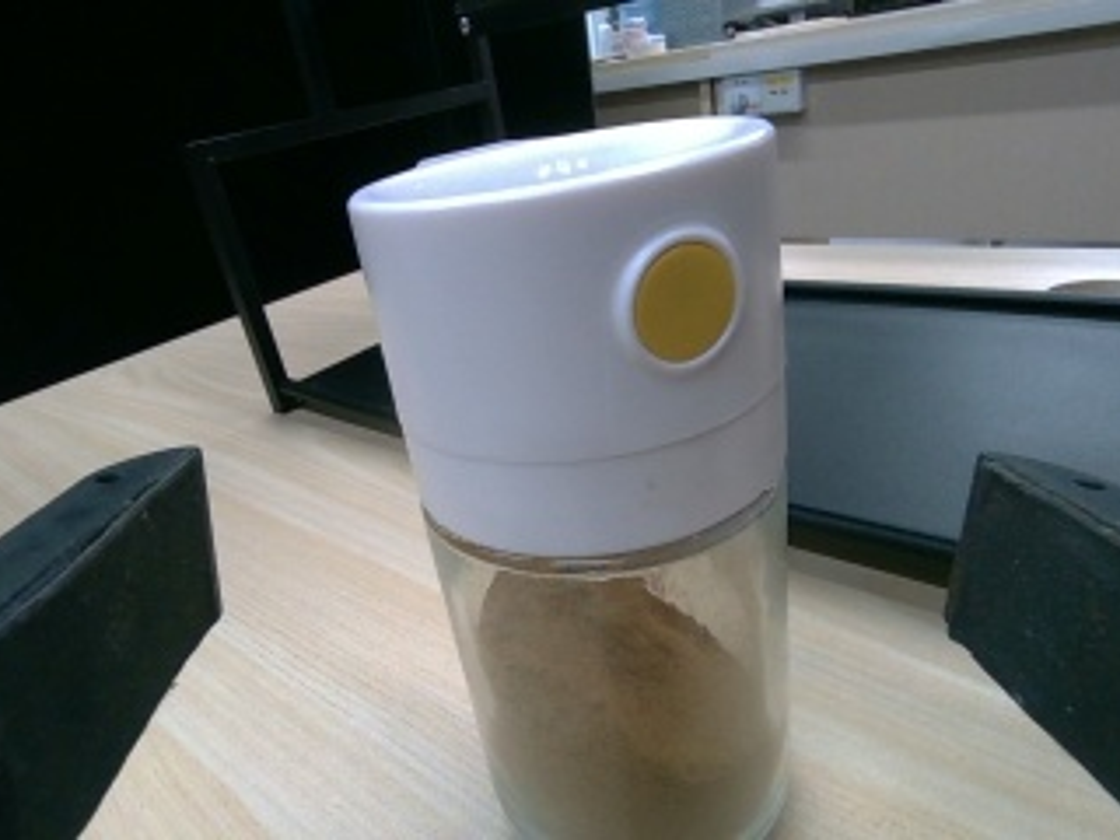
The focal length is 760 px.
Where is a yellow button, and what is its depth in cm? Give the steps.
Location: (684, 288)
Opposite edges: (644, 342), (726, 260)
Apparent size = √((726 - 644)² + (342 - 260)²) = 116 px
Actual size ≈ 1.5 cm
Depth = focal length · actual size / apparent size = 760 · 1.5 / 116 = 9.8 cm
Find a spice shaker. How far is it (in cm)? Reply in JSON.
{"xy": [572, 253], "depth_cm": 9.4}
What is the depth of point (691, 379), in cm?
10.5
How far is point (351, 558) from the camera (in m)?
0.279
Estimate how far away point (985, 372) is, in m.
0.320
